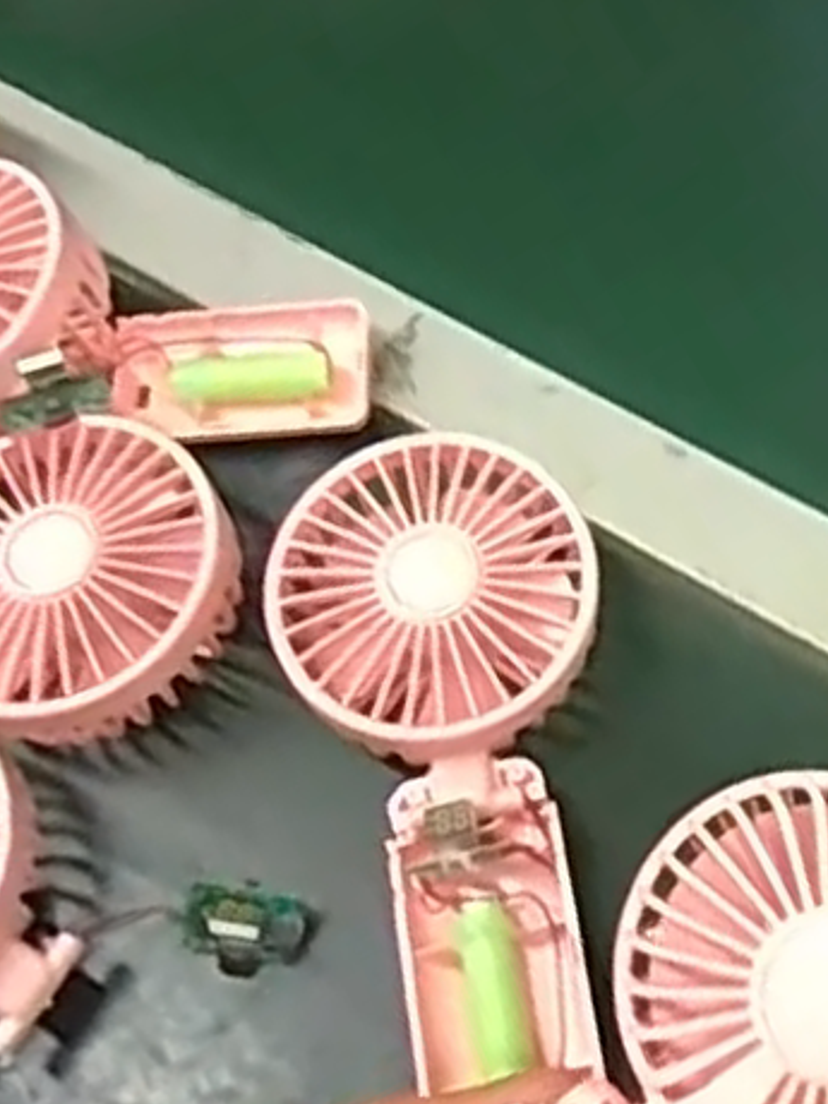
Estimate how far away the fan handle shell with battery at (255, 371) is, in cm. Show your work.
Edges: (109, 383), (371, 366)
Physical size ≈ 8.4 cm
Size in pixels = √((371 - 109)² + (383 - 366)²) = 263 px
Focal length ≈ 1460 px
Distance from the camera = focal length · physical size / size in pixels = 1460 · 8.4 / 263 = 46.6 cm
